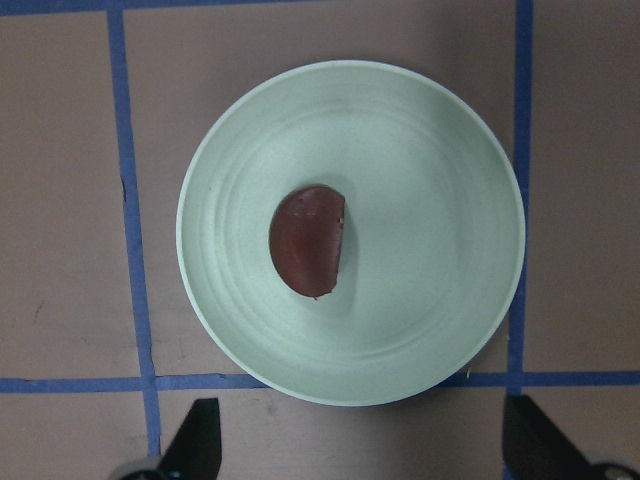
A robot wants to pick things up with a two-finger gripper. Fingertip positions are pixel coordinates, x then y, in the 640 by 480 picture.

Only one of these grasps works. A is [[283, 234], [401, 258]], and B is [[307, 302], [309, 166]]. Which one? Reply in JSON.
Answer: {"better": "B", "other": "finger_hits_object"}

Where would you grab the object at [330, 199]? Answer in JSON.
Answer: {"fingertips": [[254, 231], [359, 240]]}

